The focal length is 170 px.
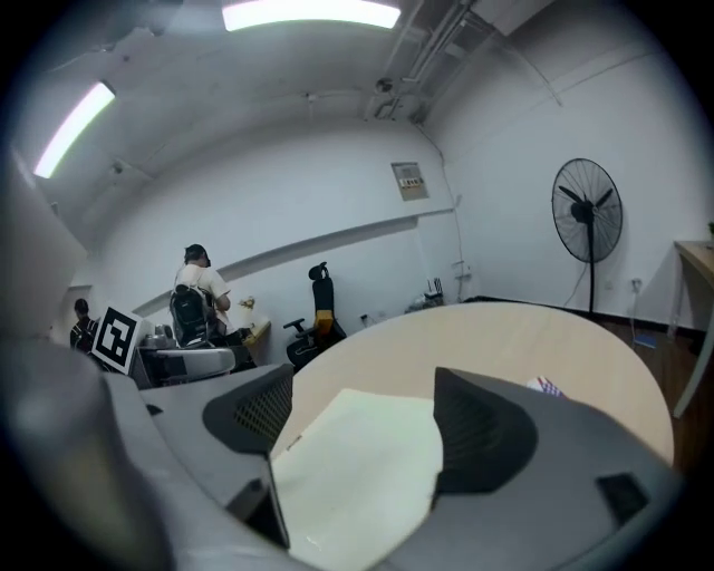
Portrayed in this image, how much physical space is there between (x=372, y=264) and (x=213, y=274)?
5.216 feet

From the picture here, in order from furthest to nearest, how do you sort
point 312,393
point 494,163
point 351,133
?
point 351,133 > point 494,163 > point 312,393

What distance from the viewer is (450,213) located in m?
2.132

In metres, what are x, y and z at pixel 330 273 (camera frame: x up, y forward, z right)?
(0.130, 1.902, -0.330)

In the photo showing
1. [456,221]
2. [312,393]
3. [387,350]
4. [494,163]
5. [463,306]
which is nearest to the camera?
[312,393]

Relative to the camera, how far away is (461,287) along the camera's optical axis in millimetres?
2225

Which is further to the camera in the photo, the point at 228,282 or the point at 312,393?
the point at 228,282

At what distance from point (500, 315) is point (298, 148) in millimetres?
2393

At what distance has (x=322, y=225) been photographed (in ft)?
5.741

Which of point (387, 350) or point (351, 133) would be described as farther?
point (351, 133)

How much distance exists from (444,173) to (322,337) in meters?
2.698

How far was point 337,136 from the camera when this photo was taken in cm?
170.2

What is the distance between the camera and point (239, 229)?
1.541m

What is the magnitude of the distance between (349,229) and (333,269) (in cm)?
49.3

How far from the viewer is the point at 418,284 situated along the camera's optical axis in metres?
2.174

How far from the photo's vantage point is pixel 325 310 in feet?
4.566

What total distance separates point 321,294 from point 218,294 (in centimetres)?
86.7

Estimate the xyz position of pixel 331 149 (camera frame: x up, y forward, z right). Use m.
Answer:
(1.637, 1.703, -0.335)

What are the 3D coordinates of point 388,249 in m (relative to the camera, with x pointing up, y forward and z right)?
(0.447, 2.048, 0.363)

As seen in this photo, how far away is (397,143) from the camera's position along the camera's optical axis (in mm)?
1885

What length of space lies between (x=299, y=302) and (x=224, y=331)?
0.914m

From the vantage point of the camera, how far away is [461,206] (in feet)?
6.666

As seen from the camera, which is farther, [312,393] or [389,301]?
[389,301]
